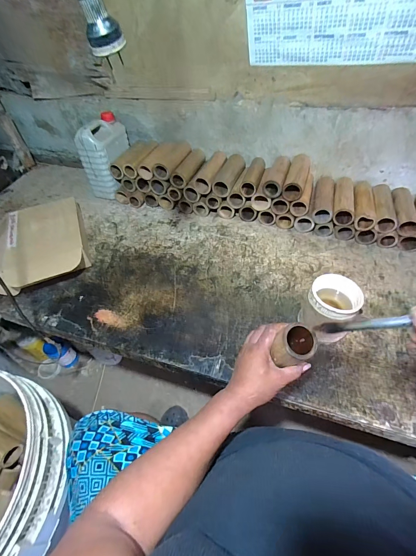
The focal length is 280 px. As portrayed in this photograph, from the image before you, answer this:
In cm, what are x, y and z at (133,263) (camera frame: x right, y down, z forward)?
(-21.7, -4.1, 81.4)

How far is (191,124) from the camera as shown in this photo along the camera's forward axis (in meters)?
0.922

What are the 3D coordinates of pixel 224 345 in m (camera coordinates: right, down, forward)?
(0.036, 0.151, 0.628)

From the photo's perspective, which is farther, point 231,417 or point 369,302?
point 369,302

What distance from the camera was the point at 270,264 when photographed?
0.775 m

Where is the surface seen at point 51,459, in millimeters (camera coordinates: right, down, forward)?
(-308, 356, 553)

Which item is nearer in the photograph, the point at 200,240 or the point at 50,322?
the point at 50,322

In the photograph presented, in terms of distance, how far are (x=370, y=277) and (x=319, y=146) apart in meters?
0.418

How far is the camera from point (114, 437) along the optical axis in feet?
1.723

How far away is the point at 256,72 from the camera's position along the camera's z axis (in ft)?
2.626

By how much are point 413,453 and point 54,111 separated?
5.606 ft

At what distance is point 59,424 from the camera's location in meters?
0.607

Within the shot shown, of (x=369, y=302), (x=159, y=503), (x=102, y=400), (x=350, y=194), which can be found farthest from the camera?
(x=102, y=400)

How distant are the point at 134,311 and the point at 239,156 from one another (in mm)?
613

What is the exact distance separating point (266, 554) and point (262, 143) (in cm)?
93.2

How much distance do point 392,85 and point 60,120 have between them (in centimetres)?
110.5

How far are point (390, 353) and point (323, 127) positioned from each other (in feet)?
2.065

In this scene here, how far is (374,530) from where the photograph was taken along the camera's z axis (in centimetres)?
26.1

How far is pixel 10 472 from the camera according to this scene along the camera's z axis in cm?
61.9

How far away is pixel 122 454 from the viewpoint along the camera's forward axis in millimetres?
498

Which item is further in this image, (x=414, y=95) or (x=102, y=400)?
(x=102, y=400)

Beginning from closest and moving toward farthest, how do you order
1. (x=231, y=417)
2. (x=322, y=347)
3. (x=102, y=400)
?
1. (x=231, y=417)
2. (x=322, y=347)
3. (x=102, y=400)

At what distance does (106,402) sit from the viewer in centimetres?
111.4
